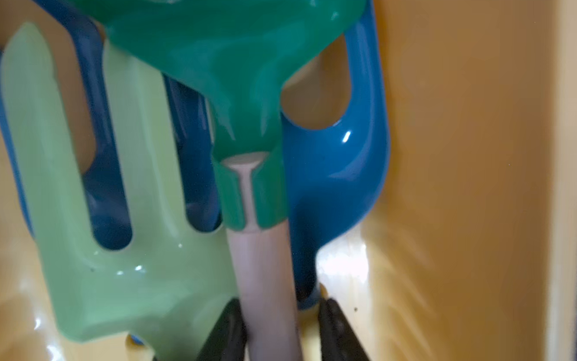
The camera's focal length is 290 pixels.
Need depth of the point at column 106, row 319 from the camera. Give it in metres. Roughly 0.092m
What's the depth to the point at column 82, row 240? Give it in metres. Roughly 0.089m
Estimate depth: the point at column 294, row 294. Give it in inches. Roughly 3.6in
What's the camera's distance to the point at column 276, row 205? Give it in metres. Roughly 0.082m
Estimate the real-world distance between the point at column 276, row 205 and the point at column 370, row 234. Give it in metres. Roughly 0.051m
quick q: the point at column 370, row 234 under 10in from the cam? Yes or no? Yes
